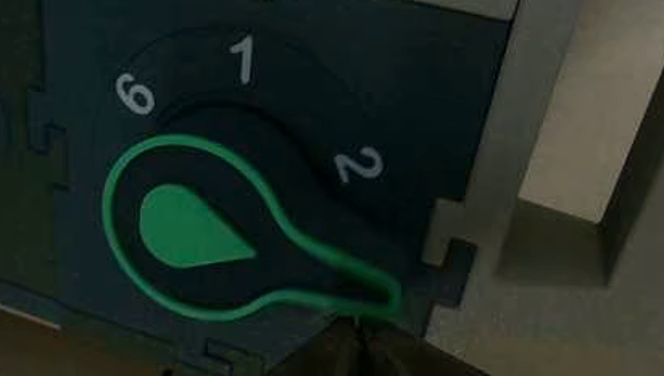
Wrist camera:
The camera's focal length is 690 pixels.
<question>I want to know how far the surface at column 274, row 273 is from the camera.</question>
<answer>135 mm.</answer>
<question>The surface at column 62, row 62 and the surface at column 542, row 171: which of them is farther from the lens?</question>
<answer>The surface at column 542, row 171.</answer>
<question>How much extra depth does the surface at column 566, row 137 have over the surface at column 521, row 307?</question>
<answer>76 mm.</answer>
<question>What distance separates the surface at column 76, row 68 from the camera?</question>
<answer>153 mm.</answer>
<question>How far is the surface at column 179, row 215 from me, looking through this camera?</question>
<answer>135 mm.</answer>
